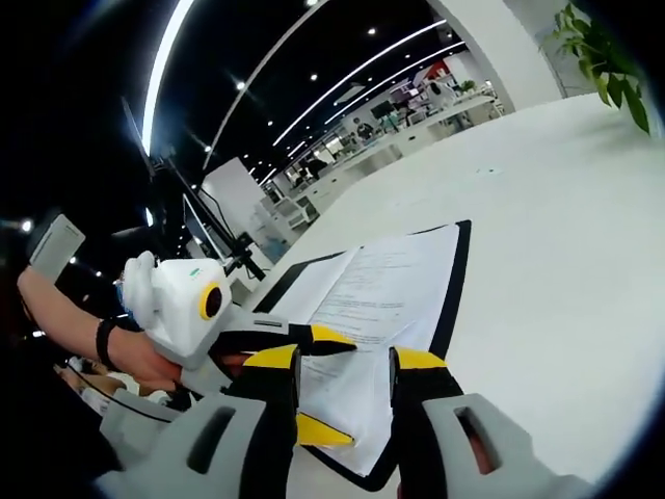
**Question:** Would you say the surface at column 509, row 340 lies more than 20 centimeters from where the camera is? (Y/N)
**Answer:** N

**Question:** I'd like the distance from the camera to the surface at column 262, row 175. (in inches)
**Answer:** 210.8 inches

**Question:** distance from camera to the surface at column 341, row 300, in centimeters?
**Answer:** 29.7 centimeters

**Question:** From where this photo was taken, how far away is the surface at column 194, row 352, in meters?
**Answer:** 0.113 meters

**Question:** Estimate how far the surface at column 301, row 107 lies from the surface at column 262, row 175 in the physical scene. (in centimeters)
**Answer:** 206.8 centimeters

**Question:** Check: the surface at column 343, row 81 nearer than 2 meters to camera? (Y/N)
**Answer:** N

